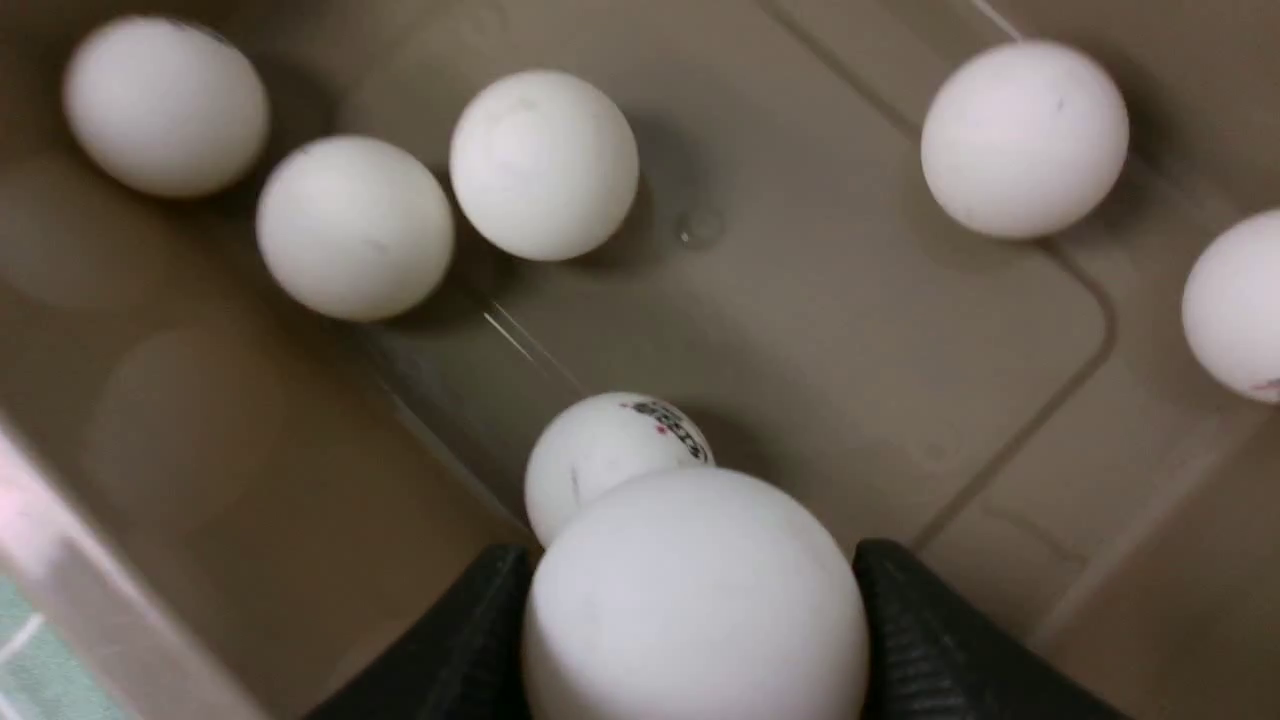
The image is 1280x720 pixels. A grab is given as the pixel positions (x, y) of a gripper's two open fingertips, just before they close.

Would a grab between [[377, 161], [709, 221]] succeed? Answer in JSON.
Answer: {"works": false, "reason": "blocked"}

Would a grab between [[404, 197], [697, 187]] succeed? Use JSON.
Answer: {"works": false, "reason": "blocked"}

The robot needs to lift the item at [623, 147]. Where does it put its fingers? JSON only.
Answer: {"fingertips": [[549, 66], [550, 324]]}

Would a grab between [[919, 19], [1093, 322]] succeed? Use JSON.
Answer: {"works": true}

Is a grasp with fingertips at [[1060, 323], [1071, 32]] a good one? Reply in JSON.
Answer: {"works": false, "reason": "blocked"}

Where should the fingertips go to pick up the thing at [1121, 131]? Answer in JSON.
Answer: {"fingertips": [[888, 90], [1119, 244]]}

